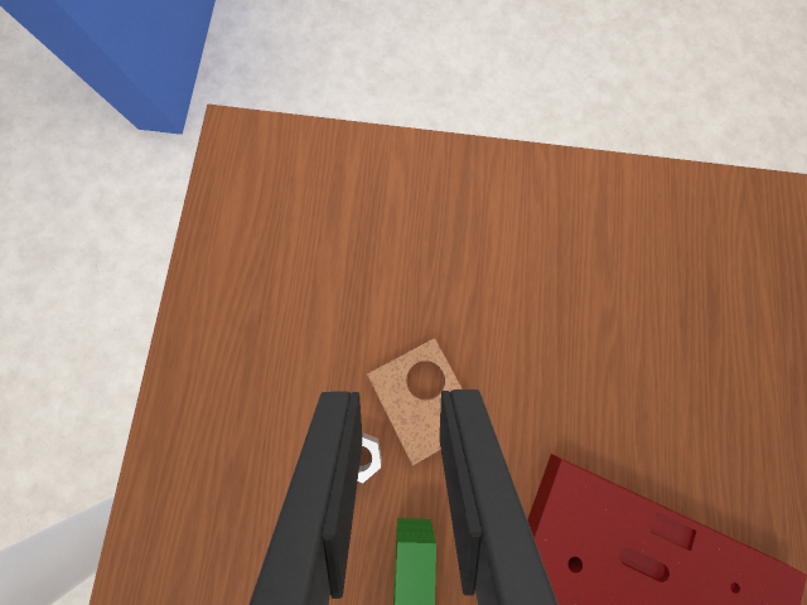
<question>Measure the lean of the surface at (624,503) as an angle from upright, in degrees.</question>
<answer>90</answer>
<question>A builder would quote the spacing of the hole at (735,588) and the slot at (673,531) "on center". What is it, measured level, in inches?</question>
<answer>2.3</answer>
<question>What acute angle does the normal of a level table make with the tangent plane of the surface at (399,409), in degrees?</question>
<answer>90</answer>
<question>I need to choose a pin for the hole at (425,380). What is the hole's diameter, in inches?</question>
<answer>1.3</answer>
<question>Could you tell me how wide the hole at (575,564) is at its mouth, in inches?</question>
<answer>0.5</answer>
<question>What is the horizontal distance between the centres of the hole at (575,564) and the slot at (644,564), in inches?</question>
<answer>2.1</answer>
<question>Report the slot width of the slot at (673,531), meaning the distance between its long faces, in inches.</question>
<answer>0.6</answer>
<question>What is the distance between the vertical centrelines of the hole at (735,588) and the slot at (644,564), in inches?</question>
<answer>2.8</answer>
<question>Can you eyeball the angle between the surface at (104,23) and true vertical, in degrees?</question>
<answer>0</answer>
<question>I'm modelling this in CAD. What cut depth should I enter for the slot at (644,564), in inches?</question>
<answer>0.2</answer>
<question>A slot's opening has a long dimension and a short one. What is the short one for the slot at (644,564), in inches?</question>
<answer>0.5</answer>
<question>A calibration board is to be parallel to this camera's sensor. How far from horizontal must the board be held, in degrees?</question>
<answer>10</answer>
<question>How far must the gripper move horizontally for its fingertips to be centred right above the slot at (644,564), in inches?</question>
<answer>9.5</answer>
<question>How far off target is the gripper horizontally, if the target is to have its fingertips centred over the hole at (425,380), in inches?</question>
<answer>1.0</answer>
